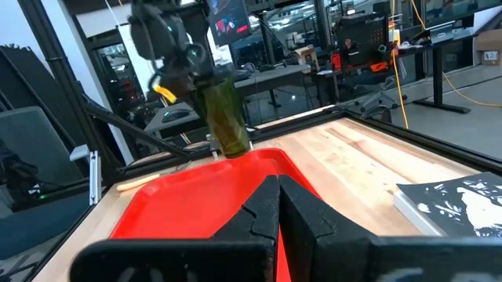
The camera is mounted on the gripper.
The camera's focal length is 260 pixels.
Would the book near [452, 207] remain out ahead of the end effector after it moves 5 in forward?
Yes
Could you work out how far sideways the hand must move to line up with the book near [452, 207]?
Right: 22.7 cm
